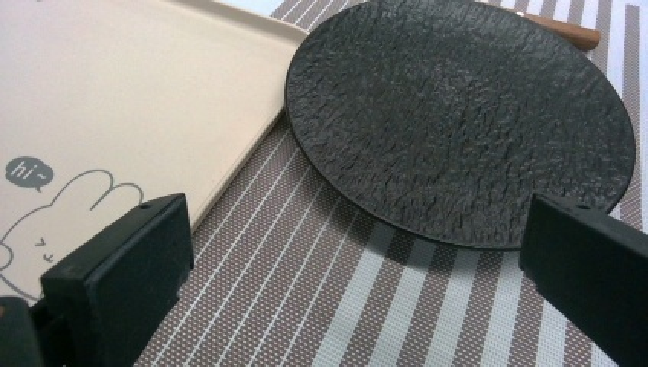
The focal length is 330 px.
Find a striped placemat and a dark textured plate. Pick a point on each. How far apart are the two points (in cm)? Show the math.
Striped placemat: pixel (318, 289), depth ≈ 16.8 cm
Dark textured plate: pixel (456, 113), depth ≈ 21.5 cm
Offset in the image plane ≈ 13.2 cm
Depth offset = 21.5 - 16.8 = 4.7 cm
Total distance = √(offset in the image plane² + depth offset²) = √(13.2² + 4.7²) = 14.0 cm
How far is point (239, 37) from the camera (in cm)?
26.4
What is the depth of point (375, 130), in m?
0.203
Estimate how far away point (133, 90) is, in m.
0.233
